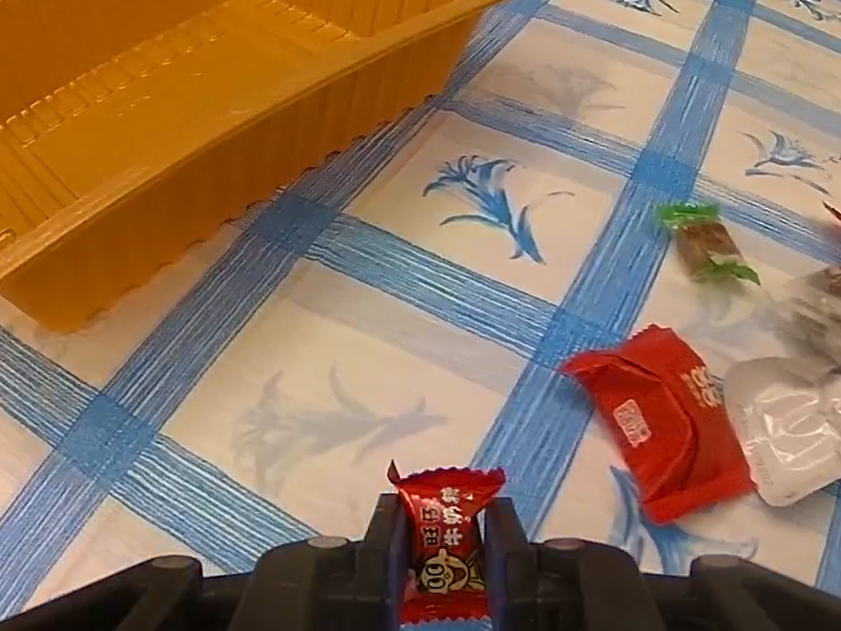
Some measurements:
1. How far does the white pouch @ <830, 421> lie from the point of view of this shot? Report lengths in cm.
Its depth is about 21.3 centimeters.
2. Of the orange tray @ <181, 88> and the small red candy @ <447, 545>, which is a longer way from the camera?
The orange tray, it's more distant.
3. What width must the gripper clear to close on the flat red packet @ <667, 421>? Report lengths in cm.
It measures about 3.5 centimeters.
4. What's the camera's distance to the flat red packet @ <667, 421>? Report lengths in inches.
8.1 inches, roughly.
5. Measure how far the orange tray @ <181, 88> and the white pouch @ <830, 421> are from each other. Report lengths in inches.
My estimate is 12.8 inches.
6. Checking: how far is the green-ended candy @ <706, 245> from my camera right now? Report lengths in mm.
Roughly 264 millimeters from the viewpoint.
